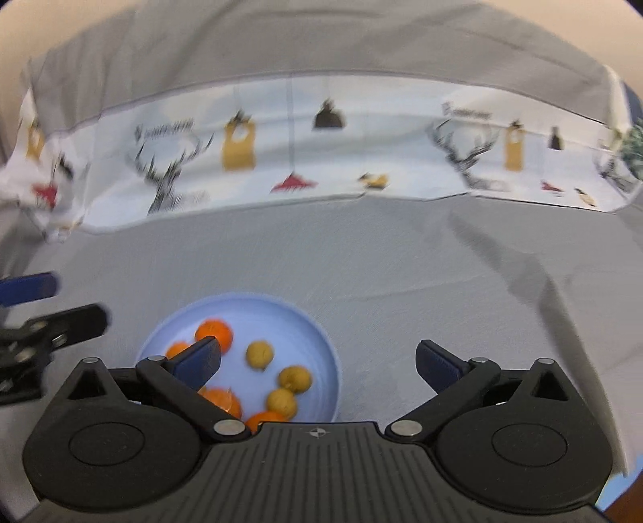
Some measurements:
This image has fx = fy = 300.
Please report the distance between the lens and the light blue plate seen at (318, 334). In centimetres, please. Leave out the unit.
28.1

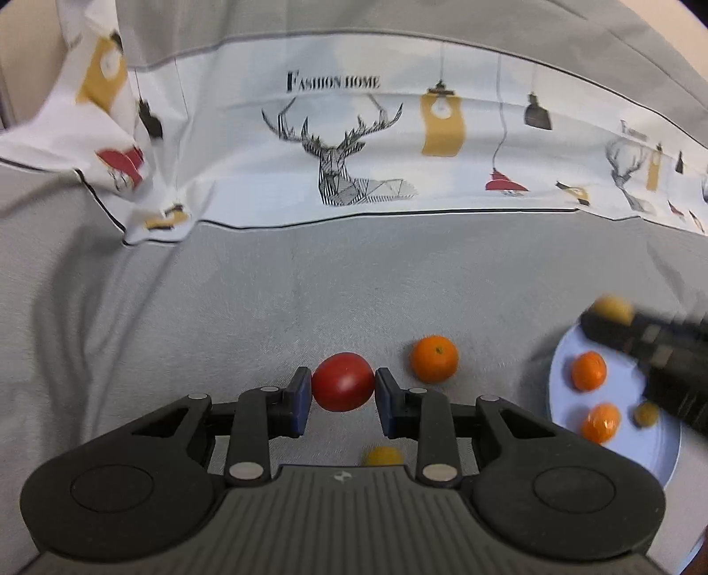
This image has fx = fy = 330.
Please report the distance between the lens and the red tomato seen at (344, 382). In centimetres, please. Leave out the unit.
13.8

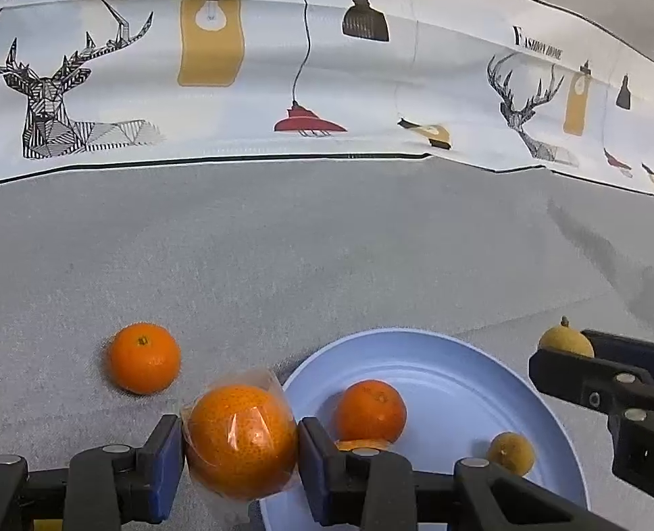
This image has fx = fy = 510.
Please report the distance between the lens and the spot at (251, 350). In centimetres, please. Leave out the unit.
29.2

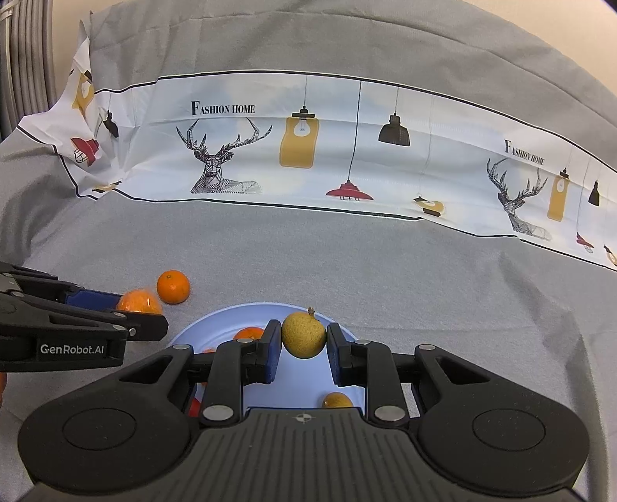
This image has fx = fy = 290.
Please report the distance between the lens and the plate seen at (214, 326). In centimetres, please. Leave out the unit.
26.3

